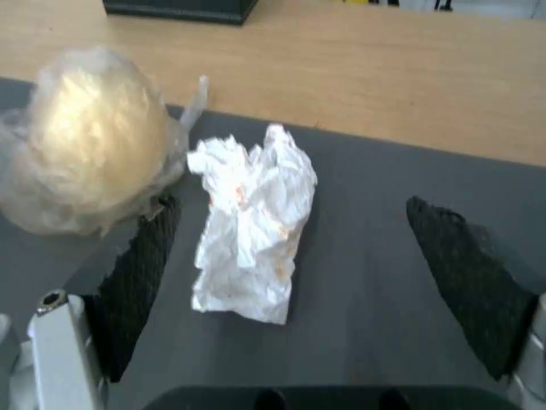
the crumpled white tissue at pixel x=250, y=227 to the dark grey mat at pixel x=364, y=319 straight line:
71 millimeters
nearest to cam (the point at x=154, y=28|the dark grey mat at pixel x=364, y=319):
the dark grey mat at pixel x=364, y=319
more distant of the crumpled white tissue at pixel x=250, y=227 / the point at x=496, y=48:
the point at x=496, y=48
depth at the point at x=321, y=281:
159 millimeters
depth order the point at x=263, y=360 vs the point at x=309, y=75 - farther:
the point at x=309, y=75
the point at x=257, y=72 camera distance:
288 millimeters
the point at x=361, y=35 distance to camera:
347 millimeters
